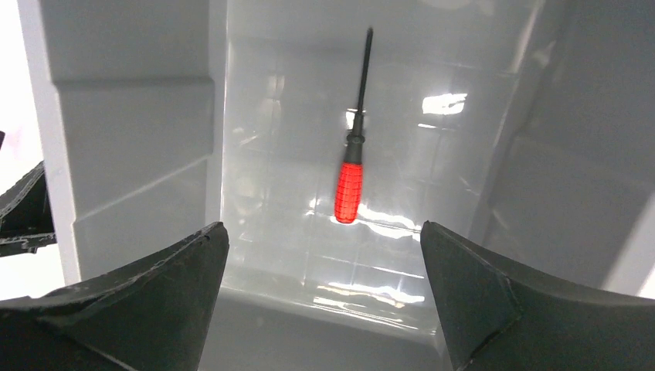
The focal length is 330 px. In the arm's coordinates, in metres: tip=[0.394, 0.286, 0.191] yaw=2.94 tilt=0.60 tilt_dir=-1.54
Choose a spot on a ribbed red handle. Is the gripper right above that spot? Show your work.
Ribbed red handle: at (348, 188)
Where the gripper would land: (352, 156)
Error right in the image ≈ -0.002 m
Error up in the image ≈ -0.028 m
Image right, in the arm's axes = (cos(yaw), sin(yaw)) = (cos(2.94), sin(2.94)) = (-0.980, 0.200)
Image up, in the arm's axes = (-sin(yaw), cos(yaw)) = (-0.200, -0.980)
Move = error right × image right + error up × image up = -0.002 × (-0.980, 0.200) + (-0.028) × (-0.200, -0.980) = (0.008, 0.027) m
New position = tip + move = (0.394, 0.286) + (0.008, 0.027) = (0.402, 0.313) m
Distance to move = √(0.008² + 0.027²) = 0.028 m
Lined up (within 0.02 m)? 0.028 ≥ 0.02, so no
